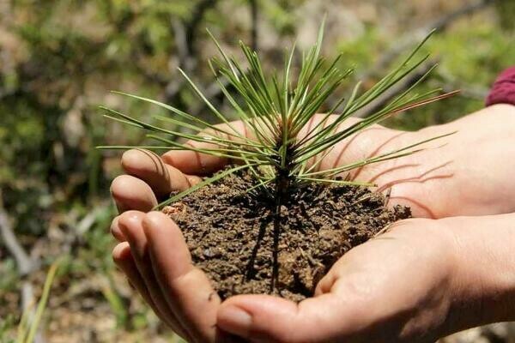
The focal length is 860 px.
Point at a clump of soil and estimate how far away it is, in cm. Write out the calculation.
Position in the image: (300, 237)
Edges: (185, 239), (408, 215)
Size in the image = √((408 − 185)² + (239 − 215)²) = 224 px
Real size ≈ 9.5 cm
Depth = focal length × real size / size in the image = 860 × 9.5 / 224 = 36.5 cm
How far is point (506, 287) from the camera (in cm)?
39.2
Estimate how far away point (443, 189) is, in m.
0.429
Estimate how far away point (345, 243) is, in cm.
36.4
